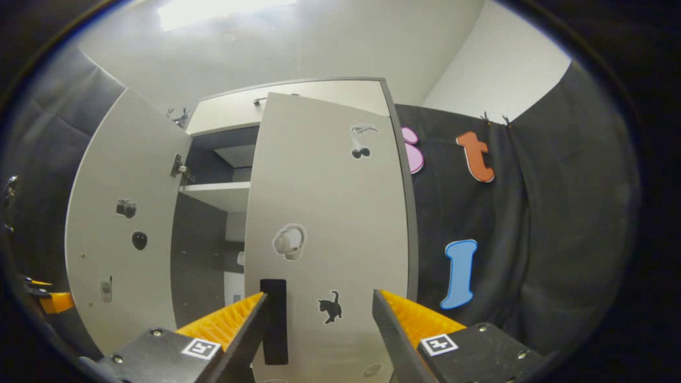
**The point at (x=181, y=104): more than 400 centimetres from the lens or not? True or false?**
False

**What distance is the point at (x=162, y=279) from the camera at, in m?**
The point at (x=162, y=279) sits about 0.283 metres away.

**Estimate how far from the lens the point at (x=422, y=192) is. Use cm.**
Approximately 75.0 centimetres.

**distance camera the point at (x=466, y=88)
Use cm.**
117.9 centimetres or so.

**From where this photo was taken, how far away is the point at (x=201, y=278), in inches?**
About 17.8 inches.

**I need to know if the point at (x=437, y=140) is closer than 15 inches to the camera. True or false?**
False

